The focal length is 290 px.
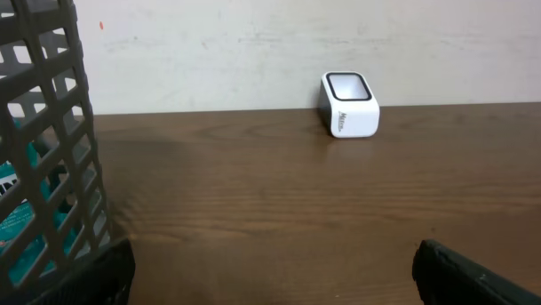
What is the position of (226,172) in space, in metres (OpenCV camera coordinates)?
(-0.063, 0.028, 0.418)

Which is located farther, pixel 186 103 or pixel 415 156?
pixel 186 103

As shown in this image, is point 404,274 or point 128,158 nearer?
point 404,274

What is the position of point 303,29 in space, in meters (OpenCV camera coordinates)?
(0.063, -0.235, 0.553)

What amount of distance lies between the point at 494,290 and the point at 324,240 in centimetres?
25.9

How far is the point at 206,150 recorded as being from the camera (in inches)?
18.34

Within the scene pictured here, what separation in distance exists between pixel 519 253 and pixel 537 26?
577 millimetres

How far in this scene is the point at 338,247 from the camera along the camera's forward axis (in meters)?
0.304

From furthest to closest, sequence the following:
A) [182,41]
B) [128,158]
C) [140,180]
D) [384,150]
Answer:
[182,41]
[384,150]
[128,158]
[140,180]

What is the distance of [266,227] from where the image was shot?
32.6 cm

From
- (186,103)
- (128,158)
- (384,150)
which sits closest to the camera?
(128,158)

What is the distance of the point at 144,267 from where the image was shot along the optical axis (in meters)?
0.277

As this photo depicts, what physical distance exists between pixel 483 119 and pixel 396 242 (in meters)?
0.461

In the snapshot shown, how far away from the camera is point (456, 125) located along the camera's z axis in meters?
0.574

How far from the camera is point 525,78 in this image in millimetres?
668

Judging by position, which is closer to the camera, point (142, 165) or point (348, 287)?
point (348, 287)

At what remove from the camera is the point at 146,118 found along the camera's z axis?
56.1cm

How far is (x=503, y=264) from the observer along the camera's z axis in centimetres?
28.9

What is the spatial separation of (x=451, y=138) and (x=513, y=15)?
0.317m

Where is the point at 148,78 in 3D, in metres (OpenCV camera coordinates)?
(-0.238, -0.144, 0.563)

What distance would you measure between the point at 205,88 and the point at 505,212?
526 mm

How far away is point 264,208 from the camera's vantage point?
0.352m

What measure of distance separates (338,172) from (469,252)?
0.594ft
